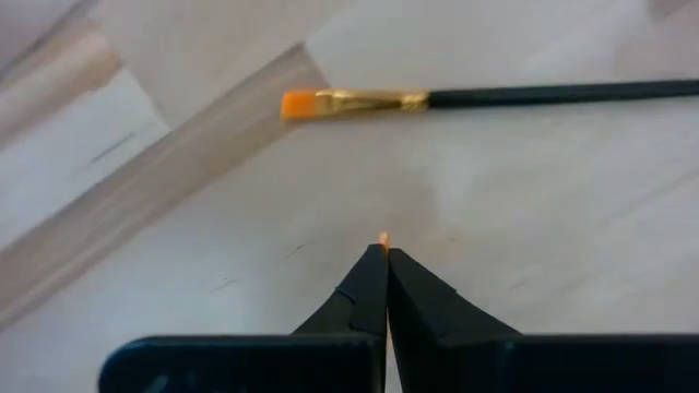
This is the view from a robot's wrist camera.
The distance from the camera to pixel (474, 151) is 114 millimeters.
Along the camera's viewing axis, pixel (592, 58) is 108 millimeters out.
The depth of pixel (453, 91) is 110 millimeters.
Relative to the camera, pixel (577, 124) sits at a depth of 112 millimeters.
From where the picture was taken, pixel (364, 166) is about 116 millimeters away.
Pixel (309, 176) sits 117 millimeters from the camera.
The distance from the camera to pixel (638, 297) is 123 millimeters.
